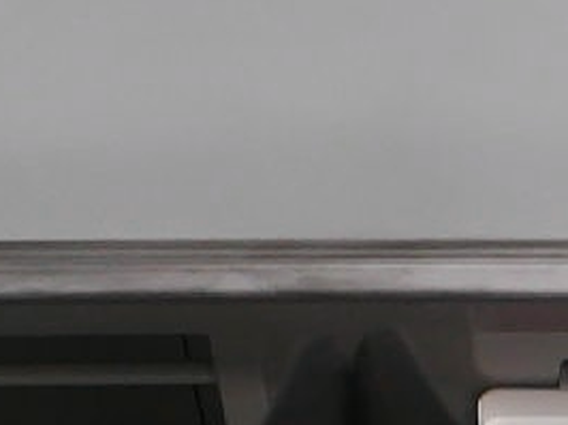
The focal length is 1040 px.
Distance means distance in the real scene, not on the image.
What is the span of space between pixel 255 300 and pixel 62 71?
94 mm

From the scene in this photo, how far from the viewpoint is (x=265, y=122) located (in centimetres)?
32.6

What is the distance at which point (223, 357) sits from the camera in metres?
0.431

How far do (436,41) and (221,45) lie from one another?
0.065 metres

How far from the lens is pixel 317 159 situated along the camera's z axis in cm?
33.0

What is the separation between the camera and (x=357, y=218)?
0.338 m

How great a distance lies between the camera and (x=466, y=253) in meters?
0.337

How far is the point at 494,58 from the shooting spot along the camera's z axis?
310mm

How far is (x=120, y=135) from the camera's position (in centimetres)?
33.3

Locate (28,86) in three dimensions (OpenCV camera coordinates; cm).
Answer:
(-7.9, -3.9, 32.9)

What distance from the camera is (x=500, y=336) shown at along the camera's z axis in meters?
0.429

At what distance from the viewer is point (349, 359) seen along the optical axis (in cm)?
10.8

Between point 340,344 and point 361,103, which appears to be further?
point 340,344

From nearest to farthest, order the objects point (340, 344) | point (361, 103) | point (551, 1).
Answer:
point (551, 1), point (361, 103), point (340, 344)

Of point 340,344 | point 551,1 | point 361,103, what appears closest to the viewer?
point 551,1

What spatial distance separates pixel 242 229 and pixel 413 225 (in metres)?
0.055

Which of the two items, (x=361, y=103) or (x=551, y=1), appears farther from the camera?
(x=361, y=103)

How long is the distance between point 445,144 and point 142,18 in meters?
0.101

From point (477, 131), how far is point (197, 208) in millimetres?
93

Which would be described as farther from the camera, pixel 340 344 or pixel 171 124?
pixel 340 344

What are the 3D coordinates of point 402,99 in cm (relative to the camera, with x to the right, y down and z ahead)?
(3.6, -3.5, 31.8)

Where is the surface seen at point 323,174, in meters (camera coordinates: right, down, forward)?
(0.013, -0.012, 0.332)

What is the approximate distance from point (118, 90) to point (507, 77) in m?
0.120
